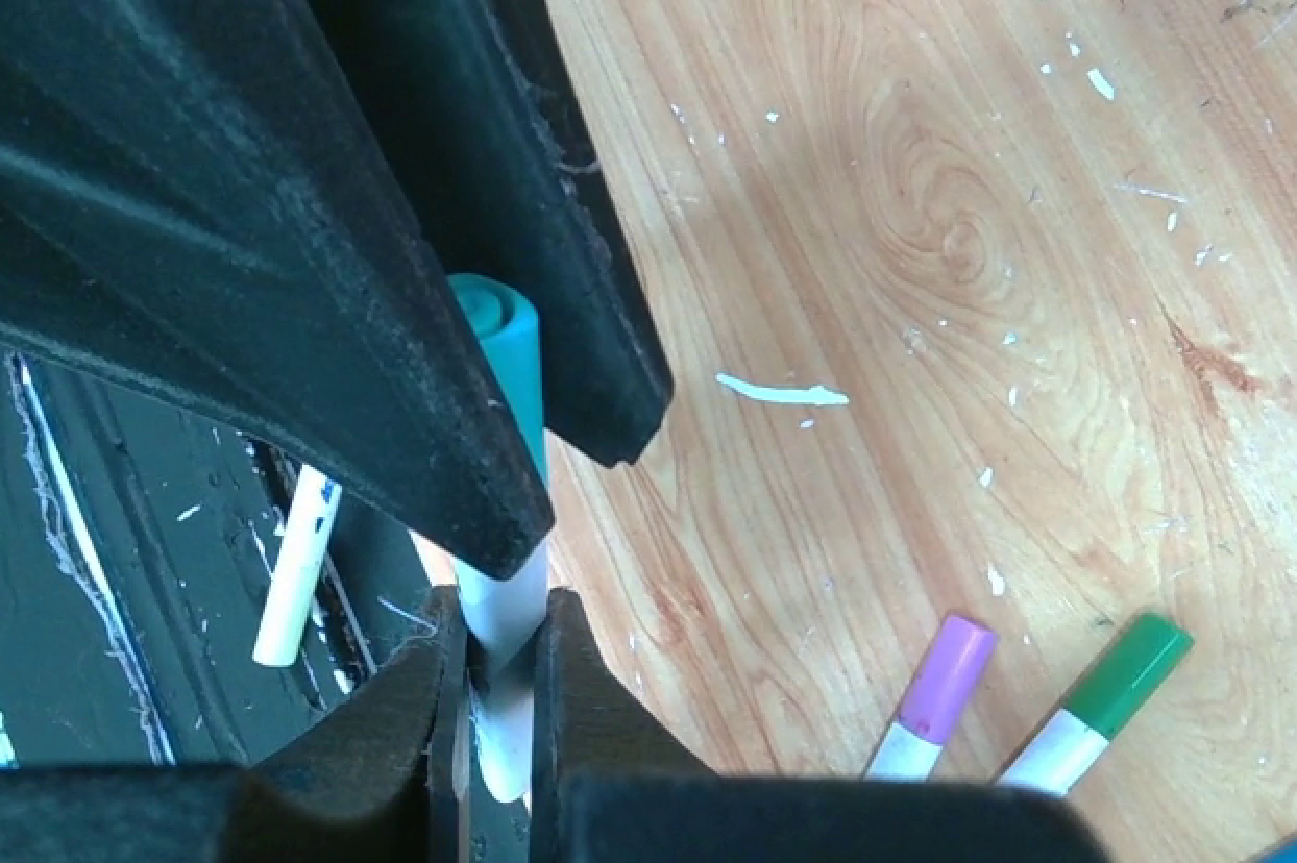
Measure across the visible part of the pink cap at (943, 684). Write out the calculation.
Real size ≈ 3.0 cm
Opposite edges: (918, 735), (974, 623)
Size in the image = sqrt((974 - 918)^2 + (735 - 623)^2) = 125 px
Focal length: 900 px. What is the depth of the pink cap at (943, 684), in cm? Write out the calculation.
Distance = focal length * real size / size in the image = 900 * 3.0 / 125 = 21.6 cm
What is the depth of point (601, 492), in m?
0.245
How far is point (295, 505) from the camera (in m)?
0.257
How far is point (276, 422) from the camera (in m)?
0.087
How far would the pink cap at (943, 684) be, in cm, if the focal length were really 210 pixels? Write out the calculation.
Distance = focal length * real size / size in the image = 210 * 3.0 / 125 = 5.0 cm
